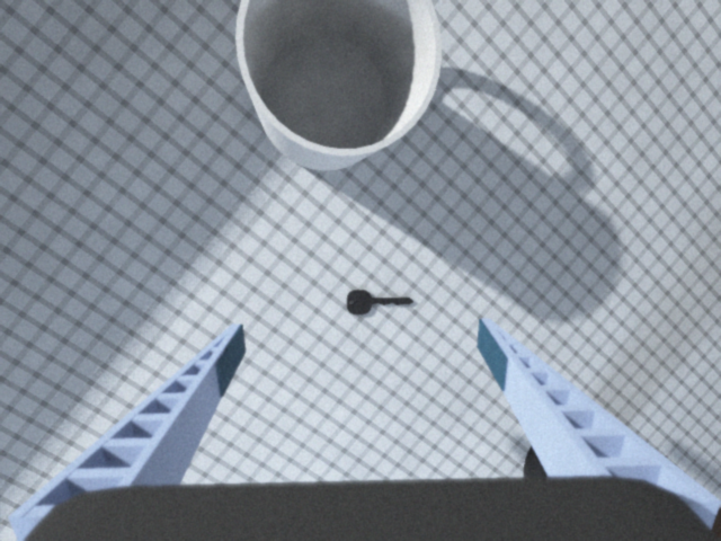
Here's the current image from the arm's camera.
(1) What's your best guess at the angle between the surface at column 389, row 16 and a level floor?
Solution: 90°
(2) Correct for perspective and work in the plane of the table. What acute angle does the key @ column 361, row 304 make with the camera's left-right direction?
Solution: 1°
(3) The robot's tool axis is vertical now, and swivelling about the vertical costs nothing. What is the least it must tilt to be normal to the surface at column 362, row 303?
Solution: 0°
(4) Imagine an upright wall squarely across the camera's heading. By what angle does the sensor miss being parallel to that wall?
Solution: 76°
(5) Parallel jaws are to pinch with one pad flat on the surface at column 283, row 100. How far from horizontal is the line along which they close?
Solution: 90°
